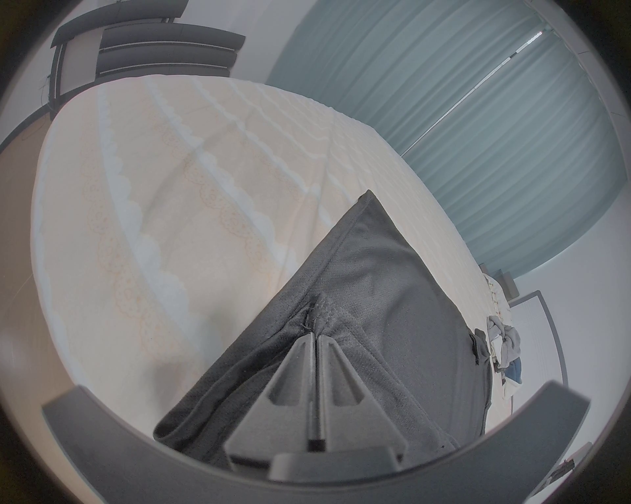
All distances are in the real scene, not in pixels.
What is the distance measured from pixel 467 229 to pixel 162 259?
6.147 feet

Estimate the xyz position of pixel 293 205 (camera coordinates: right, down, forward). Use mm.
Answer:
(-19, -44, 155)

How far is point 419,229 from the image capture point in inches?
13.85

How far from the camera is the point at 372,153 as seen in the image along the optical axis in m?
0.475

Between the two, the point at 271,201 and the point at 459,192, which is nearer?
the point at 271,201

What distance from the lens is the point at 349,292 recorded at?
13.5 centimetres

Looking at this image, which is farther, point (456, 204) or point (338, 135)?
point (456, 204)

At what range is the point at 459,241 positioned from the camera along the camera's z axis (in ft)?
2.711

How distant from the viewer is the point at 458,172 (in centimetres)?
103.8

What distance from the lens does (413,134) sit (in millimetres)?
1076

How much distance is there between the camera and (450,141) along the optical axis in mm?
955

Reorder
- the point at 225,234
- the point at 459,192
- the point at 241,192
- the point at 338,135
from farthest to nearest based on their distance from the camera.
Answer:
the point at 459,192 > the point at 338,135 > the point at 241,192 > the point at 225,234

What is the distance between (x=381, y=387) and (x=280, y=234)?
0.469 ft

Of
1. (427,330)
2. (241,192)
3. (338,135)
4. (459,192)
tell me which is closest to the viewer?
(241,192)

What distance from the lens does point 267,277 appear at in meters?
0.109

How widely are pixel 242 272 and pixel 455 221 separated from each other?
175.9cm

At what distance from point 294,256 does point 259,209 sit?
0.048 m

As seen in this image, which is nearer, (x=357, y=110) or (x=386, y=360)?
(x=386, y=360)

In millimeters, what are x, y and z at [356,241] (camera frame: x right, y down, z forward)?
(43, -12, 172)

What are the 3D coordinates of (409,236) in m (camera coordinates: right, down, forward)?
(0.176, -0.030, 0.290)

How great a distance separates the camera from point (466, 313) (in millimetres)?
322

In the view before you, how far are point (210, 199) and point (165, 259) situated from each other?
54 mm

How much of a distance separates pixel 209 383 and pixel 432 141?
1665 mm
